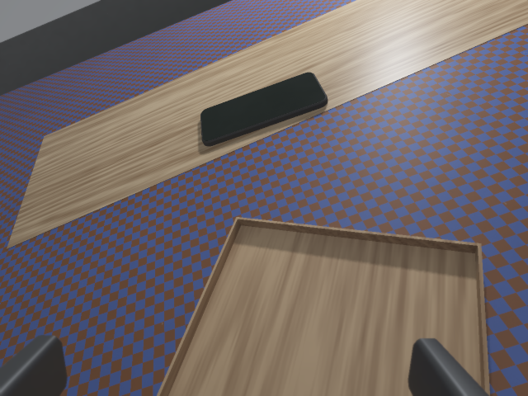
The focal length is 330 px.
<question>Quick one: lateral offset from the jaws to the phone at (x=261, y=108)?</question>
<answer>0.7 cm right.</answer>
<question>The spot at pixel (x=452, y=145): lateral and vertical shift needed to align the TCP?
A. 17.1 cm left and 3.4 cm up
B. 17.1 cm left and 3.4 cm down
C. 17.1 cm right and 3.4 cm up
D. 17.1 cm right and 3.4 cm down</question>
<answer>C. 17.1 cm right and 3.4 cm up</answer>
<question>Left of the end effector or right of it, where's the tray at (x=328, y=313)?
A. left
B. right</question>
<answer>B. right</answer>
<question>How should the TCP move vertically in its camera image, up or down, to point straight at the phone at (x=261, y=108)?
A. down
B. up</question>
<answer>B. up</answer>
